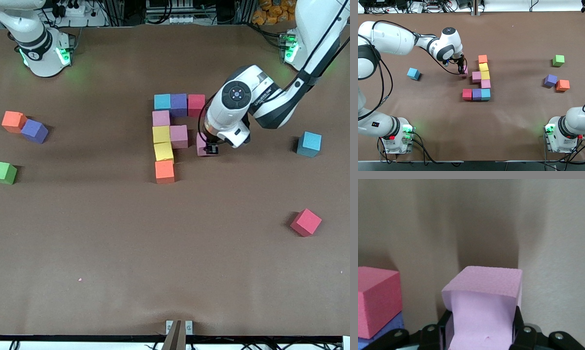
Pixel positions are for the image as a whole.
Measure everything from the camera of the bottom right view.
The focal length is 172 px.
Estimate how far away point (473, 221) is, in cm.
20.0
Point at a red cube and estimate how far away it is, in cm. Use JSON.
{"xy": [373, 299], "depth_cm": 19.6}
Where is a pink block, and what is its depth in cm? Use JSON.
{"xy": [484, 306], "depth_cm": 12.8}
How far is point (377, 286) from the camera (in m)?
0.199
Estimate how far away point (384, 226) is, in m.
0.220
